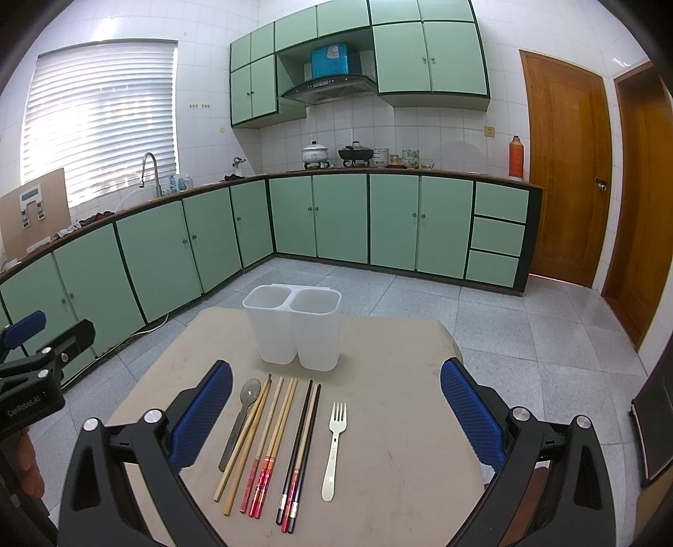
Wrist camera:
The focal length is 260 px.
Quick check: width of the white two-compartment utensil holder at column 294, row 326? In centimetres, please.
14.5 centimetres.
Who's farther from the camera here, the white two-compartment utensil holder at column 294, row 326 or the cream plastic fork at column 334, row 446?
The white two-compartment utensil holder.
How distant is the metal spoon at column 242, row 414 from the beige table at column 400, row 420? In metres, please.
0.230 metres.
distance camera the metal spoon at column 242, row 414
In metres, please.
0.332 metres.
